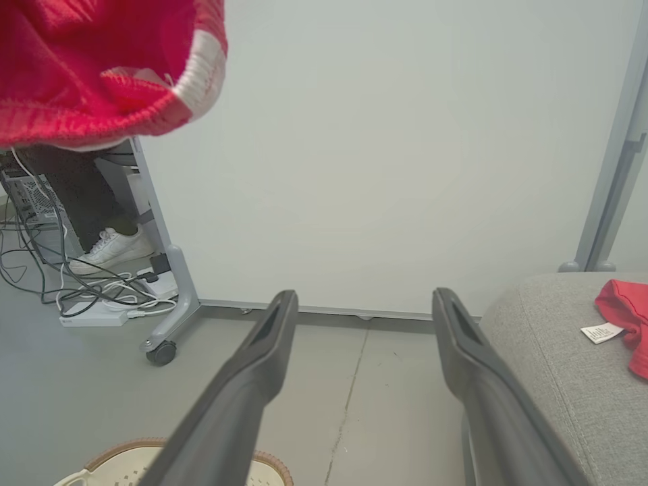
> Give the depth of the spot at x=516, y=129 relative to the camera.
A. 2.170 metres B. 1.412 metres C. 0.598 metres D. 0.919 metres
C
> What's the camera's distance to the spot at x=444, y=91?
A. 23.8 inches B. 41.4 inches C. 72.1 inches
A
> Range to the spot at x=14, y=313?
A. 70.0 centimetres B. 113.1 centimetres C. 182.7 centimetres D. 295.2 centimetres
B
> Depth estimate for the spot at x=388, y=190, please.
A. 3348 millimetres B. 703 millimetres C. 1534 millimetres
B
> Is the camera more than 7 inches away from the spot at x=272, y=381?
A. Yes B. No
B
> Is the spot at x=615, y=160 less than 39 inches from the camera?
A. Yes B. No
A
